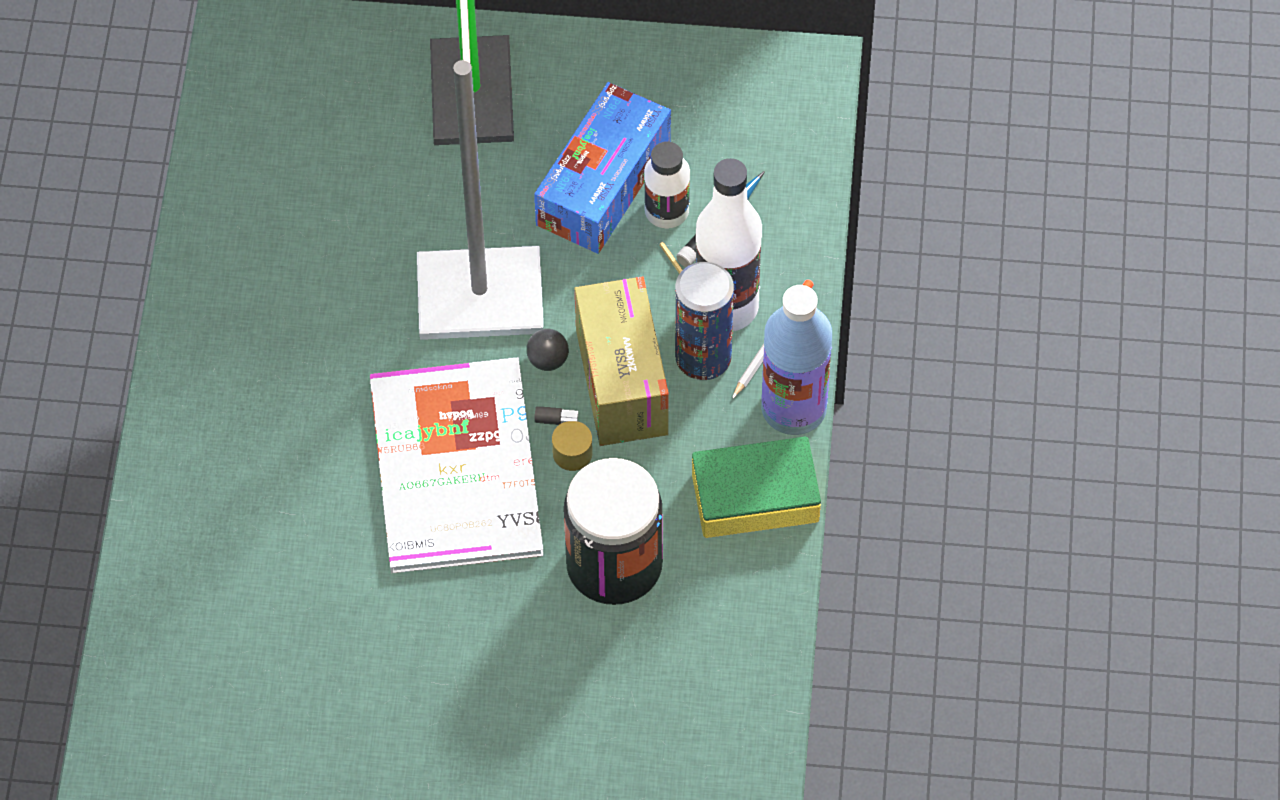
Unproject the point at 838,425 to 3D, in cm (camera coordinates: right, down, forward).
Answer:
(23.8, 3.1, 481.7)

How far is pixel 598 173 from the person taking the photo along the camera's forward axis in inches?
150.34

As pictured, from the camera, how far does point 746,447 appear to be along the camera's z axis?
12.109ft

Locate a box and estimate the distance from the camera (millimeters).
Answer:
(621, 361), 3692 millimeters

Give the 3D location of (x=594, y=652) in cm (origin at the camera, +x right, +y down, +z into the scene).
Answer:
(-4.1, 22.8, 363.3)

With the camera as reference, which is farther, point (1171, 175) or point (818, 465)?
point (1171, 175)

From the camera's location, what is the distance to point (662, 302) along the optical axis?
12.516 ft

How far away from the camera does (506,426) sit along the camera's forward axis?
373.4cm

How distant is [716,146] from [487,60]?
24.2cm

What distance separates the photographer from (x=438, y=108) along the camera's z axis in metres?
3.907

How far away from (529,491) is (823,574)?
1.073m

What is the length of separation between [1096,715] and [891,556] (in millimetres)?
308

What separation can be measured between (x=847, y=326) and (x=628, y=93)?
0.872 m

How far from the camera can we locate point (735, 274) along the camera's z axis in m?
3.709

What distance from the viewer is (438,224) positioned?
3859mm

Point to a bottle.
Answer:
[666, 186]

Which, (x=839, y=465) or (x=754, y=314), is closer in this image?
(x=754, y=314)

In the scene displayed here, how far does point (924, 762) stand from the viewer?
4.599 metres

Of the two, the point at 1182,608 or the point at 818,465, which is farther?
the point at 1182,608
